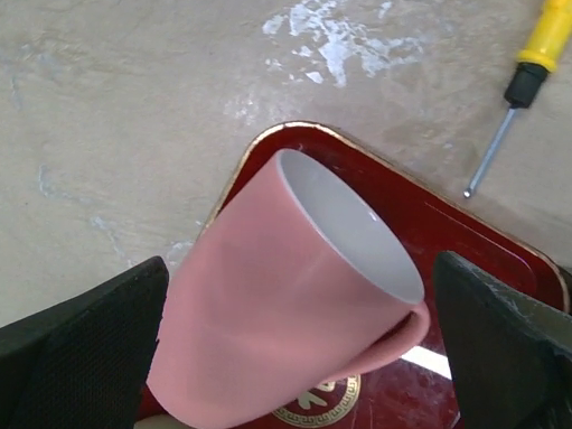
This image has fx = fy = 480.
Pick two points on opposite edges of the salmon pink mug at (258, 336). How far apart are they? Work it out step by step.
Real span ≈ 11.5 cm
Opposite edges: (177, 418), (379, 216)
Span in the image = √((379 - 177)² + (418 - 216)²) = 286 px
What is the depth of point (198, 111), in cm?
24.4
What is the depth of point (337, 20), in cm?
23.4
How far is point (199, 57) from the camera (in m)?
0.241
